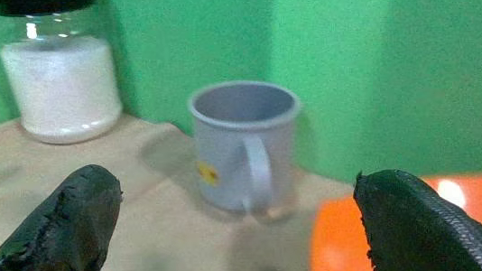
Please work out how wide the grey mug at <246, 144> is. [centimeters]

about 7.4 cm

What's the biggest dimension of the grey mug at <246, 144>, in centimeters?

about 11.0 cm

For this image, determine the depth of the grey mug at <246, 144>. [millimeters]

about 245 mm

